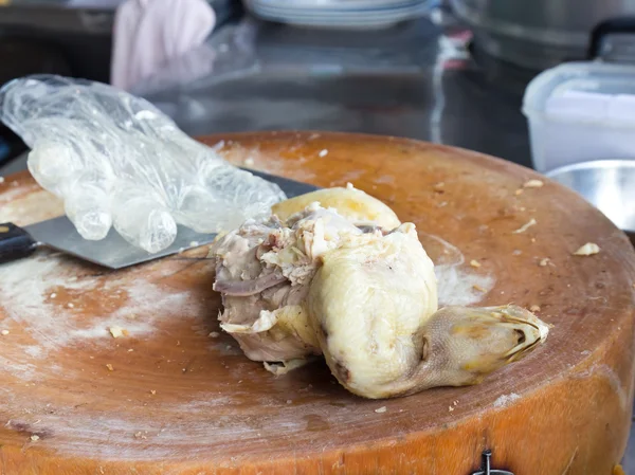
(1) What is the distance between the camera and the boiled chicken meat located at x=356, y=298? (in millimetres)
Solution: ~691 mm
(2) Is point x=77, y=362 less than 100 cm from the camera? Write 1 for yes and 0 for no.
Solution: 1
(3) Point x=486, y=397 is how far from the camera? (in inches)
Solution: ~27.0 in
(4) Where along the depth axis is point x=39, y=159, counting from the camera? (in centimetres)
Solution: ~90.0 cm
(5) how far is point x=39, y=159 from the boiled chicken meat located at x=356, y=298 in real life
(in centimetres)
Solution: ~32.2 cm
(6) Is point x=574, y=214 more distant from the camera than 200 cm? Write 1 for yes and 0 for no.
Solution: 0
